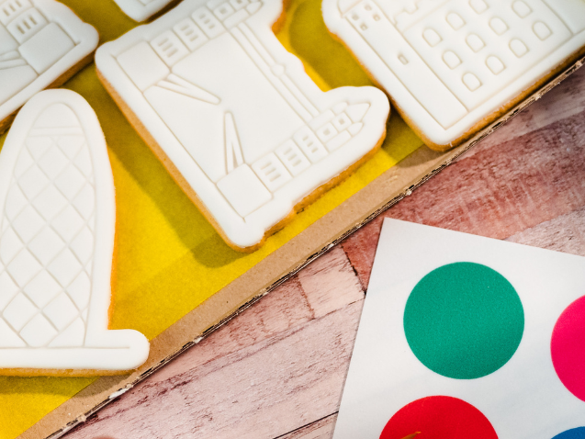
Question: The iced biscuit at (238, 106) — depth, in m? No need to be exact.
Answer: 0.34 m

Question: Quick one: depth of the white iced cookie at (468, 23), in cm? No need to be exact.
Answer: 34 cm

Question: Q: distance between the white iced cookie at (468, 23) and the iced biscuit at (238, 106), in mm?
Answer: 72 mm

